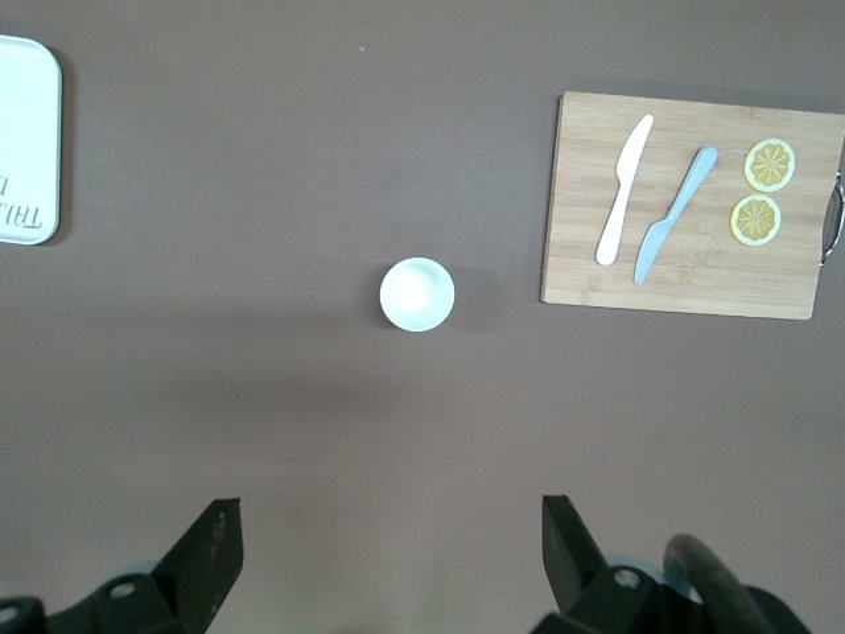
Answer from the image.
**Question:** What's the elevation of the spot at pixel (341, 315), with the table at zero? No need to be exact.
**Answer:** ~0 centimeters

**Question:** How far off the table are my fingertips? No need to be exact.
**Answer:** ~45 centimeters

